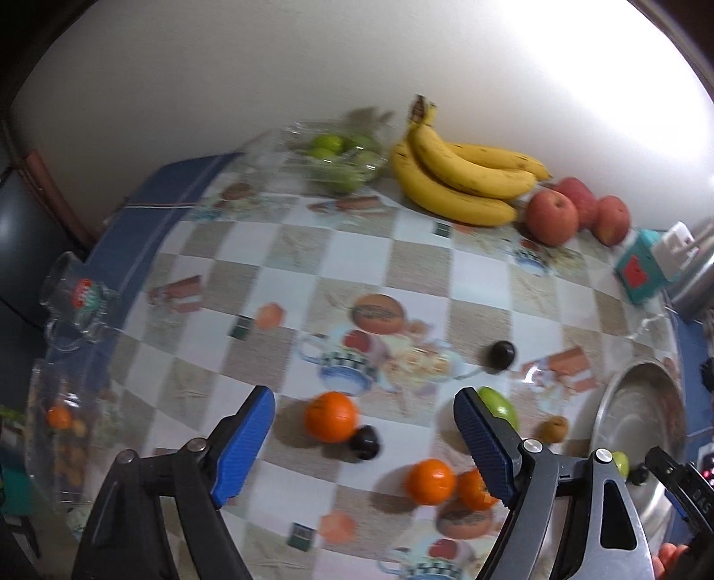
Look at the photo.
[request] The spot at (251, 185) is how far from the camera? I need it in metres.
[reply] 0.362 m
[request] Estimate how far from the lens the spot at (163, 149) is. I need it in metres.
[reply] 0.417 m
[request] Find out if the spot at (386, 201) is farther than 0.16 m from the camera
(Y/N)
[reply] Y
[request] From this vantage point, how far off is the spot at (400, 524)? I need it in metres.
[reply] 0.171 m
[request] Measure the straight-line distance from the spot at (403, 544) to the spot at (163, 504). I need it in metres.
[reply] 0.232 m
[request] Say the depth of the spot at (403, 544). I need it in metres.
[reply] 0.161 m
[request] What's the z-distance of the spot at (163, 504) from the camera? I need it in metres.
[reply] 0.169 m
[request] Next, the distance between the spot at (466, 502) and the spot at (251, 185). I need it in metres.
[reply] 0.464 m
